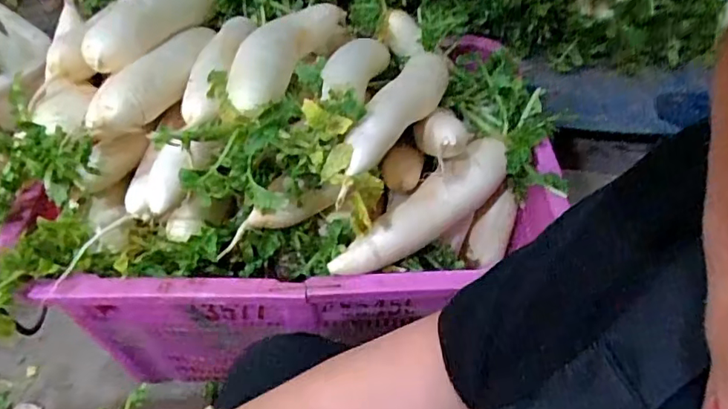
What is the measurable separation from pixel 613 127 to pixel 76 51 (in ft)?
3.297

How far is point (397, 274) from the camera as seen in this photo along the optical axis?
2.030ft

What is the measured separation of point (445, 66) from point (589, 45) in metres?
0.573

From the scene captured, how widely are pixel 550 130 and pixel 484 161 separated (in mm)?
125

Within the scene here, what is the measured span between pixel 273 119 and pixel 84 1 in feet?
2.930

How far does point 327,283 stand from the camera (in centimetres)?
61.0

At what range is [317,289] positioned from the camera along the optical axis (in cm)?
61.0

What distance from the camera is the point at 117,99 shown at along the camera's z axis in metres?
0.585

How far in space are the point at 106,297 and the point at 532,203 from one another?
1.782 feet

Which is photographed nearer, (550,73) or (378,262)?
(378,262)

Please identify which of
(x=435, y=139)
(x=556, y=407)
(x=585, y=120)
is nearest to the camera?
(x=556, y=407)

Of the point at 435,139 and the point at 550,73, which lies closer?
the point at 435,139

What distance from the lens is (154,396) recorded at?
0.873m

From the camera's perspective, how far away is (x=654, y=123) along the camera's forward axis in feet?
3.930

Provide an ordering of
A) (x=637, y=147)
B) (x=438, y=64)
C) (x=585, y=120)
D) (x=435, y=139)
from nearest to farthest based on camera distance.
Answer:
(x=435, y=139)
(x=438, y=64)
(x=585, y=120)
(x=637, y=147)

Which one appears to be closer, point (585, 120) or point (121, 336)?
point (121, 336)

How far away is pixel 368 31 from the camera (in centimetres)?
81.6

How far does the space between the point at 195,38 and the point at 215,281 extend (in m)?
0.356

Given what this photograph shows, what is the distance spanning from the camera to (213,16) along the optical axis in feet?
2.734

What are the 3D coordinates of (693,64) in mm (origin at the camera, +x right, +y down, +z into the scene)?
(737, -313, 1199)

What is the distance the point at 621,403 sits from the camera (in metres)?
0.250

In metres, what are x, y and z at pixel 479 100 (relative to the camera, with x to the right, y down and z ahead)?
(0.169, -0.153, 0.799)

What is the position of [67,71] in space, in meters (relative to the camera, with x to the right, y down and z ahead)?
(-0.352, -0.158, 0.666)
